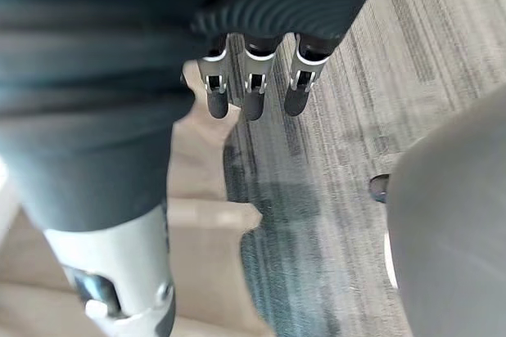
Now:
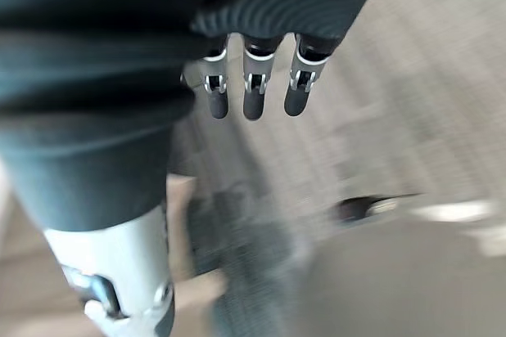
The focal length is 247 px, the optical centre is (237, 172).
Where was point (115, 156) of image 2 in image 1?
on the gripper
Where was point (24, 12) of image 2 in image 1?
on the gripper
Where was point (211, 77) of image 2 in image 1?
on the gripper
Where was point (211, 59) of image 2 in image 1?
on the gripper
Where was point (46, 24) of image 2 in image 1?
on the gripper
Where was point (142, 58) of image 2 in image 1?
on the gripper
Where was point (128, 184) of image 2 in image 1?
on the gripper
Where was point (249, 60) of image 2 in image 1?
on the gripper
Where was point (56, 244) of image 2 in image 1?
on the gripper
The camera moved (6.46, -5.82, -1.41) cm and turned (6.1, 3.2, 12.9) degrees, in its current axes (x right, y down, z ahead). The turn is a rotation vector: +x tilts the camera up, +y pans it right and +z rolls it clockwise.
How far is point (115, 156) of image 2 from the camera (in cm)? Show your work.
Match in image 1: it moves with the camera, so can't triangulate
Depth by eye ~ 5.4 cm
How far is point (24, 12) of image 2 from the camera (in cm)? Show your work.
Match in image 1: it moves with the camera, so can't triangulate
Depth by eye ~ 3.9 cm
